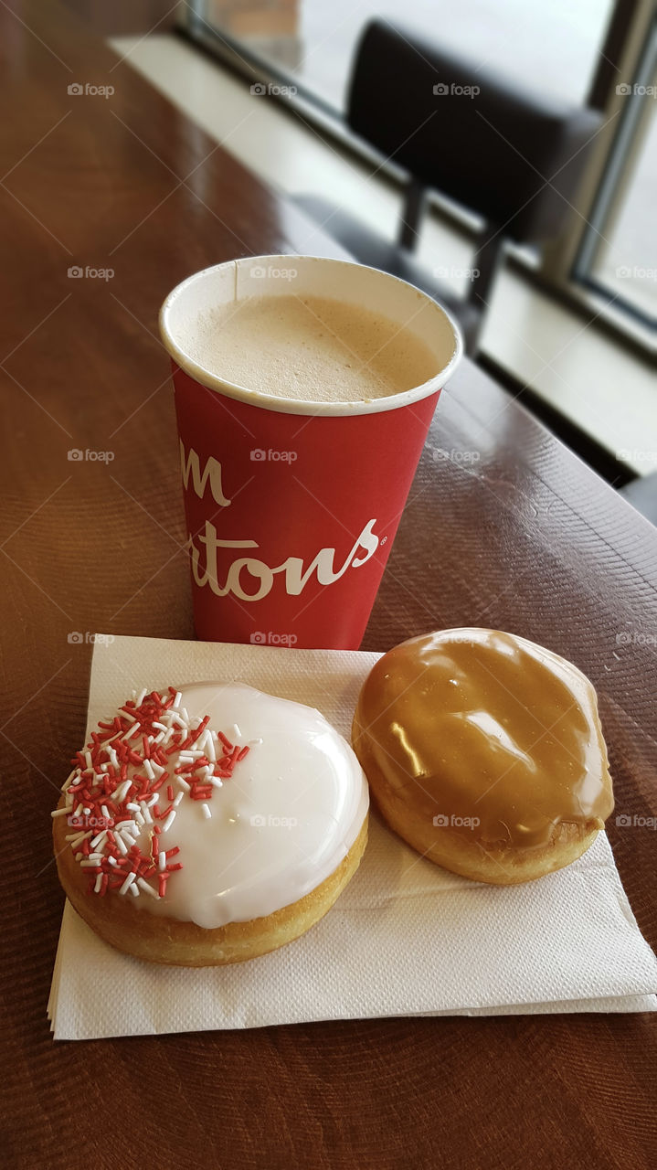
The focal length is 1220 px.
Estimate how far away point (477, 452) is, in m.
0.544
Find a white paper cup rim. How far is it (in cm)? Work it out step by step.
Position in the image: (288, 401)
Edge pixels: (159, 324), (456, 364)
Apparent span = sqrt((456 - 159)^2 + (364 - 324)^2) = 300 px
Actual span ≈ 8.7 cm
Depth = focal length * actual span / apparent span = 1220 * 8.7 / 300 = 35.4 cm
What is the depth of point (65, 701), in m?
0.416
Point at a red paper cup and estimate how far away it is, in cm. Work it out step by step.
Position in the image: (293, 466)
Edge pixels: (276, 644), (318, 259)
Apparent span = sqrt((318 - 276)^2 + (644 - 259)^2) = 387 px
Actual span ≈ 12.3 cm
Depth = focal length * actual span / apparent span = 1220 * 12.3 / 387 = 38.8 cm
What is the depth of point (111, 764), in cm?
35.8
